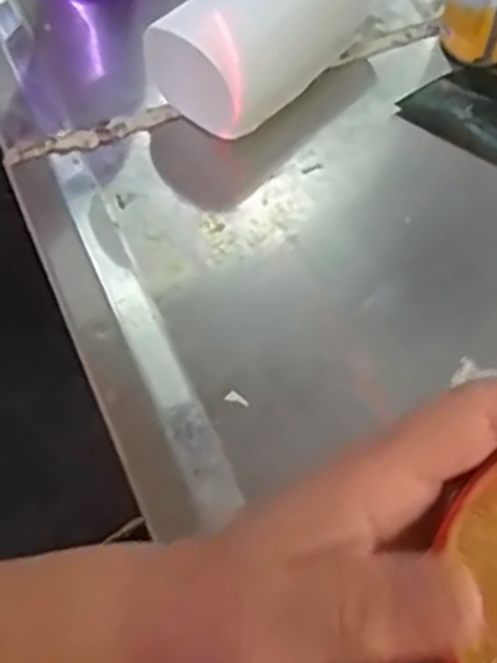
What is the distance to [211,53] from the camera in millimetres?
455

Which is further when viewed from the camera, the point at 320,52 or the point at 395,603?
the point at 320,52

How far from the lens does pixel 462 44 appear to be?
0.51 m

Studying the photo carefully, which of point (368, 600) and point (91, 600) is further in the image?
point (91, 600)

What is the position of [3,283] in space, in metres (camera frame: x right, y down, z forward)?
(-0.354, -0.072, 1.232)

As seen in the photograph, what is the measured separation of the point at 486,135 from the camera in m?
0.48

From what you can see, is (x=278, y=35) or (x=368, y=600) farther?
(x=278, y=35)

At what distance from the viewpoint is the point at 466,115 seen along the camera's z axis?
492 mm

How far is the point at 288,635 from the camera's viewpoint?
7.75 inches

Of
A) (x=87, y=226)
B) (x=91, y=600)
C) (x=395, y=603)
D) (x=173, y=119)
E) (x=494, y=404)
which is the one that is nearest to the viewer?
(x=395, y=603)

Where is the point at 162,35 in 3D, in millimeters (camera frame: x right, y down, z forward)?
(-49, -171, 470)

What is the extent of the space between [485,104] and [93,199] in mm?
245

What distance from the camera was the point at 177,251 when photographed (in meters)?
0.46

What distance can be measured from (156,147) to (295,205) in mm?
102

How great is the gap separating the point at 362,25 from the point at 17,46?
0.840 ft

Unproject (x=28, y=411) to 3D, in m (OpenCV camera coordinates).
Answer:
(-0.321, 0.116, 1.253)

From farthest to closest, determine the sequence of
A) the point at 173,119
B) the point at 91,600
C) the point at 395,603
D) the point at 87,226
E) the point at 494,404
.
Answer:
the point at 173,119
the point at 87,226
the point at 91,600
the point at 494,404
the point at 395,603

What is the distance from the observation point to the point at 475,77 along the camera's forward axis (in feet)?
1.64

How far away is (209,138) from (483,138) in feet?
0.56

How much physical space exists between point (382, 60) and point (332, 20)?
5.1 cm

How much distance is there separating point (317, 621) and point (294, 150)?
0.37m

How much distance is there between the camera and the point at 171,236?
46.6 cm

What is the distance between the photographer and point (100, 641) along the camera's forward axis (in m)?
0.24
